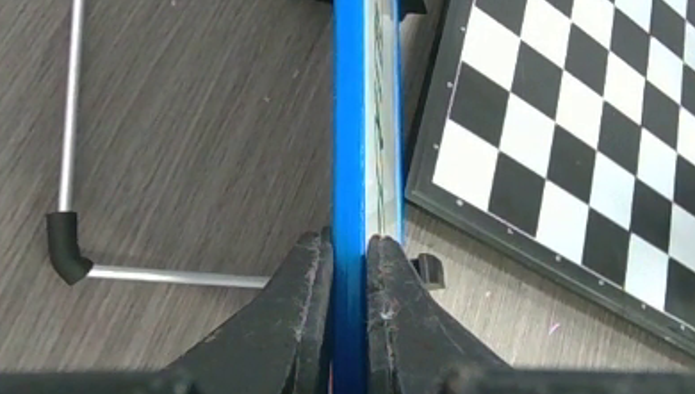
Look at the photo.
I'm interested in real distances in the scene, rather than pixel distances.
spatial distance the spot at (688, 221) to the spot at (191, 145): 12.8 inches
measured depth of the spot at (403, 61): 15.3 inches
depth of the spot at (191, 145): 12.6 inches
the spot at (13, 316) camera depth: 10.6 inches
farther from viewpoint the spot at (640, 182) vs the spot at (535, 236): the spot at (640, 182)
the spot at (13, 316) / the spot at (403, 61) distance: 8.5 inches
